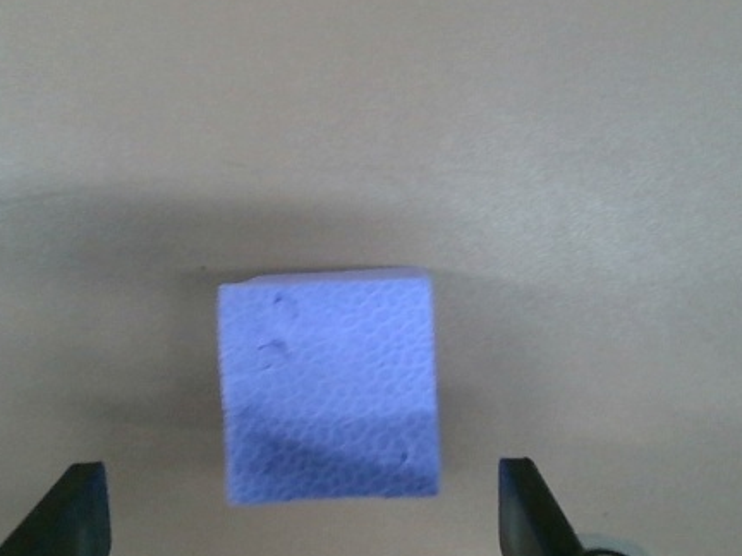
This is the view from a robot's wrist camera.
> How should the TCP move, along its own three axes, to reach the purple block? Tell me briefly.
Shift 0.5 centimeters right, 1.8 centimeters up and 1.9 centimeters forward.
